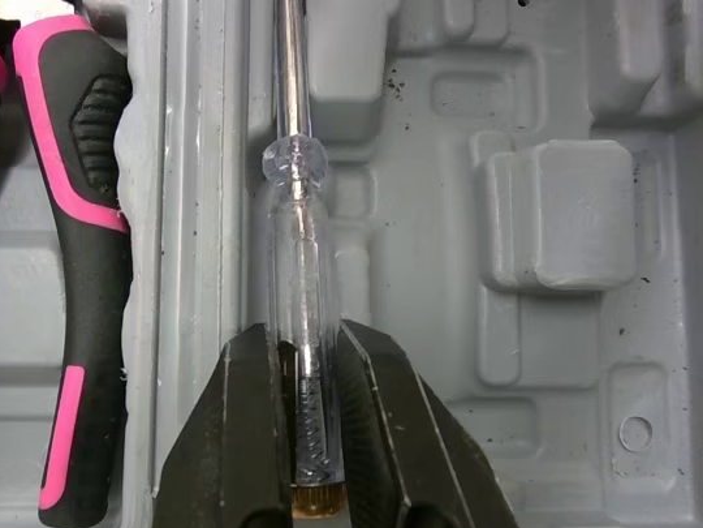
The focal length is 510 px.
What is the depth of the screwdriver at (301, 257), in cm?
10.5
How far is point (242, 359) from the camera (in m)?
0.078
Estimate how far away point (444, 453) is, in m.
0.062
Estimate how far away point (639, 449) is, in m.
0.112
